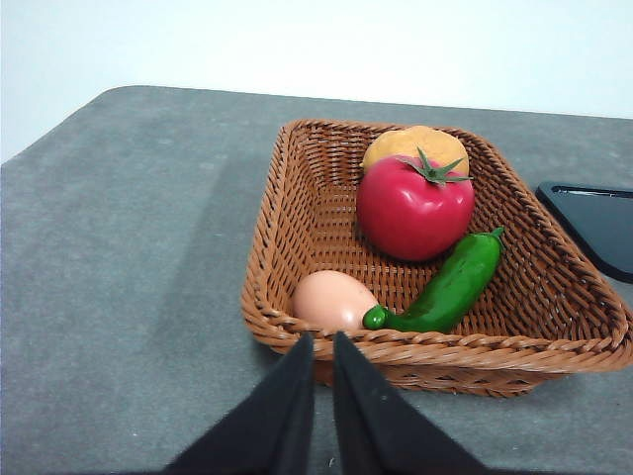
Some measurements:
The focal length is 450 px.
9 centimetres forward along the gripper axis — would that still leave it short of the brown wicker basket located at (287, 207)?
Yes.

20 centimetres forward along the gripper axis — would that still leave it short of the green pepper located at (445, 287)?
No.

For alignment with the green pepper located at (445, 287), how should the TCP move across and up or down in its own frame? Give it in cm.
Right: 7 centimetres and down: 5 centimetres.

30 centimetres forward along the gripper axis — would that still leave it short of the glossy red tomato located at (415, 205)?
No.

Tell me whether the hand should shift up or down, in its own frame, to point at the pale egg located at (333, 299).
Down.

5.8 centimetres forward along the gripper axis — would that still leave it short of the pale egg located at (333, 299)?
Yes.

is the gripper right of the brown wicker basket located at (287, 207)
Yes.

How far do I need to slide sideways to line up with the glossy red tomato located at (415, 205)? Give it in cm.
Right: 6 centimetres.

